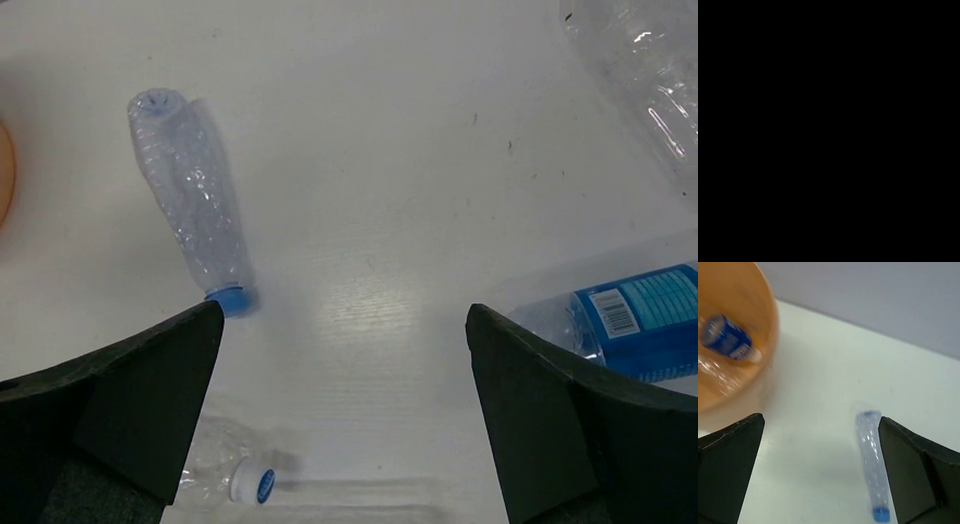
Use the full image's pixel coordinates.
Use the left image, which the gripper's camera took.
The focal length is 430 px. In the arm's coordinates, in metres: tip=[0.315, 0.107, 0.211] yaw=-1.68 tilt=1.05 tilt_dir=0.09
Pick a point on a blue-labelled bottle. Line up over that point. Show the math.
Blue-labelled bottle: pixel (639, 321)
Going straight down, the gripper lands at: (437, 318)
Error right in the image ≈ 0.122 m
Error up in the image ≈ -0.003 m
Image right, in the arm's axes = (cos(yaw), sin(yaw)) = (cos(-1.68), sin(-1.68)) = (-0.109, -0.994)
Image up, in the arm's axes = (-sin(yaw), cos(yaw)) = (0.994, -0.109)
Move = error right × image right + error up × image up = 0.122 × (-0.109, -0.994) + (-0.003) × (0.994, -0.109) = (-0.016, -0.121) m
Target = tip + move = (0.315, 0.107) + (-0.016, -0.121) = (0.299, -0.014) m
Distance to move = √((-0.016)² + (-0.121)²) = 0.122 m
Lined up before moving (within 0.02 m)? 0.122 ≥ 0.02, so no
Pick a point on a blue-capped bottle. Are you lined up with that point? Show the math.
Blue-capped bottle: pixel (191, 198)
Going straight down, the gripper lands at: (437, 318)
Error right in the image ≈ -0.227 m
Error up in the image ≈ 0.113 m
Image right, in the arm's axes = (cos(yaw), sin(yaw)) = (cos(-1.68), sin(-1.68)) = (-0.109, -0.994)
Image up, in the arm's axes = (-sin(yaw), cos(yaw)) = (0.994, -0.109)
Move = error right × image right + error up × image up = -0.227 × (-0.109, -0.994) + 0.113 × (0.994, -0.109) = (0.137, 0.213) m
Target = tip + move = (0.315, 0.107) + (0.137, 0.213) = (0.452, 0.320) m
Distance to move = √(0.137² + 0.213²) = 0.253 m
Lined up (within 0.02 m)? 0.253 ≥ 0.02, so no
